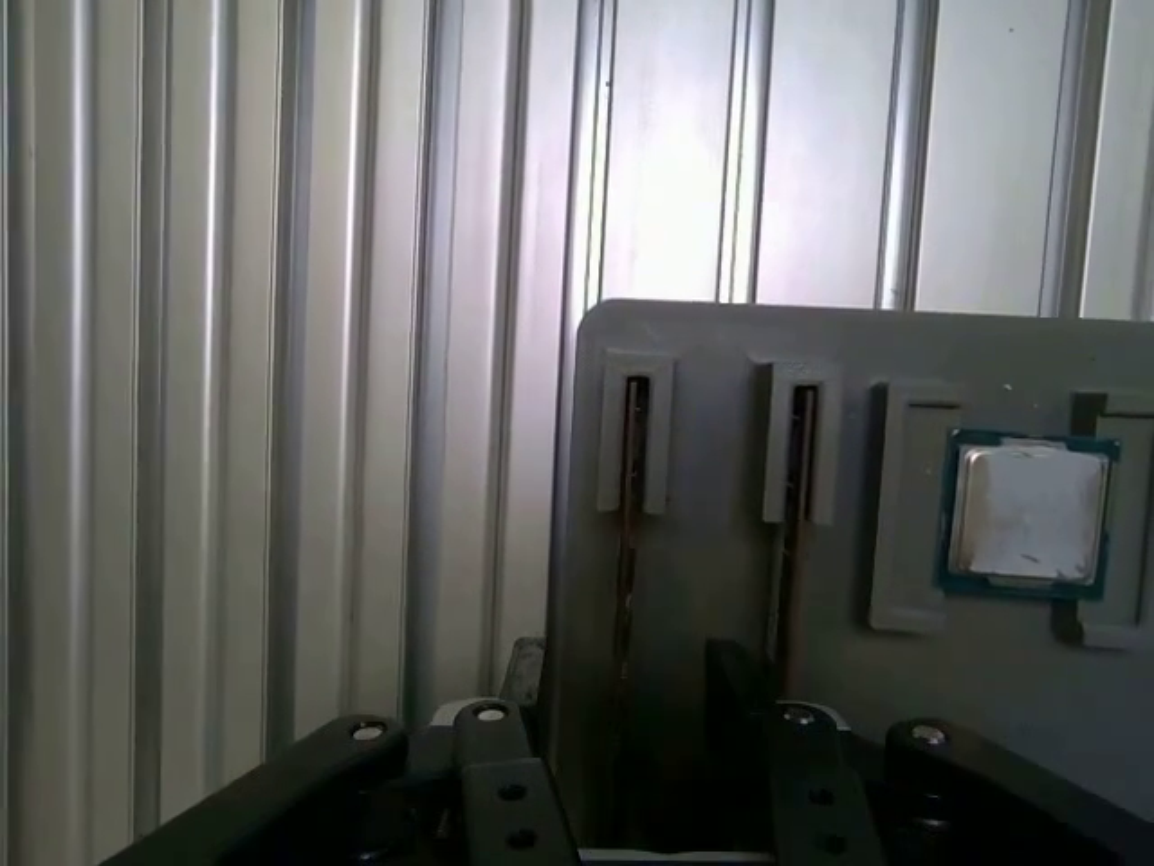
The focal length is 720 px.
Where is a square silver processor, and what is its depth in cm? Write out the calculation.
Position in the image: (1032, 497)
Endpoints: (956, 503), (1103, 519)
Apparent size = sqrt((1103 - 956)^2 + (519 - 503)^2) = 148 px
True size: about 3.2 cm
Depth = focal length * true size / apparent size = 720 * 3.2 / 148 = 15.6 cm
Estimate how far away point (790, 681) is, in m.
0.170
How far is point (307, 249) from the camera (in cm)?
18.9
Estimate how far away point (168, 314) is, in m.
0.194
